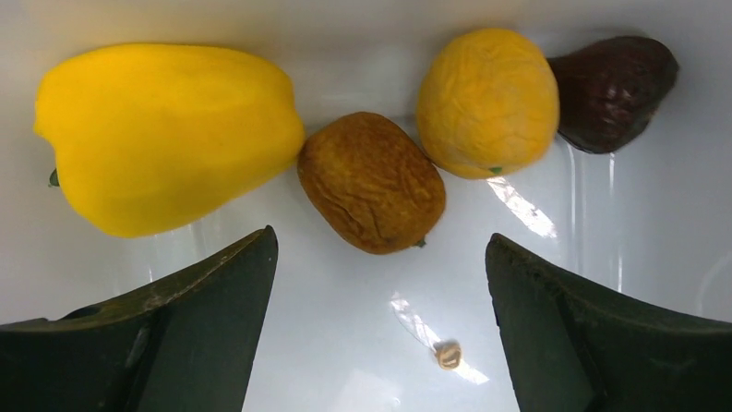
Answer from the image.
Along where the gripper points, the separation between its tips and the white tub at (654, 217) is 3.3 centimetres.
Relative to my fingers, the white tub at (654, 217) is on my right.
